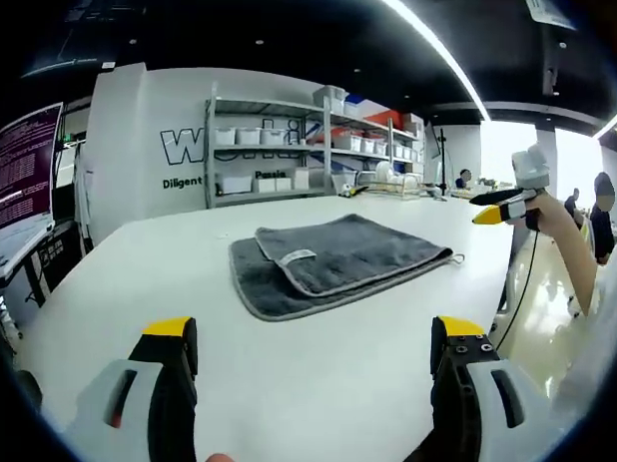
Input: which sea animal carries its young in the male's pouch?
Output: The seahorse
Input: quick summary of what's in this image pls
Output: A folded dark grey cloth lies on a white table between two yellow-tipped grippers, with shelves of white bins and a few people in the background.
Input: Camera-to-surface at 450,99 range (m)?
Output: 3.57 m
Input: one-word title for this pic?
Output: Workspace
Input: Say the depth of the surface at 284,171. (Unit: m)
Output: 3.13 m
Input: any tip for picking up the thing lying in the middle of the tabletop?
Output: Pinch the top layer at a corner or edge and lift slowly so it doesn't drag the layer beneath.
Input: The point located at 318,388 nearer to the lens than the surface at 362,98? Return a boolean.
Output: True
